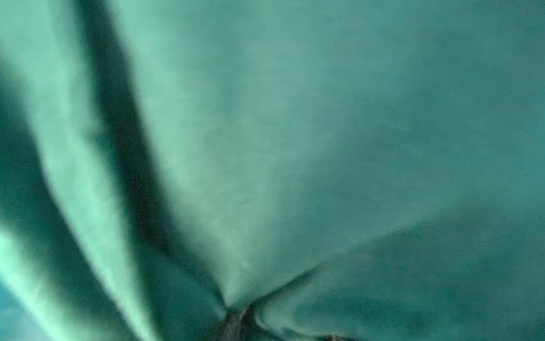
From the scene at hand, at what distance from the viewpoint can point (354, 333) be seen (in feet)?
0.270

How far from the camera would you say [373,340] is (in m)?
0.083

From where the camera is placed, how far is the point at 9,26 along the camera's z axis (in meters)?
0.060

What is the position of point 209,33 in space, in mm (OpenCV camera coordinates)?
(-13, -26, 57)

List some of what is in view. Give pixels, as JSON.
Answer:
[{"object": "shirt", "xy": [311, 117]}]

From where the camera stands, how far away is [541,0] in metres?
0.051

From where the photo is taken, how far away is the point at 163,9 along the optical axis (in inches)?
2.17

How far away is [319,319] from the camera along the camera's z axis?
0.084 m

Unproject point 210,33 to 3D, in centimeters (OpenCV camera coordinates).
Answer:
(-1.3, -2.6, 5.7)

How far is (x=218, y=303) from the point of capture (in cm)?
9.8

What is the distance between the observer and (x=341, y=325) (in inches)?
3.29
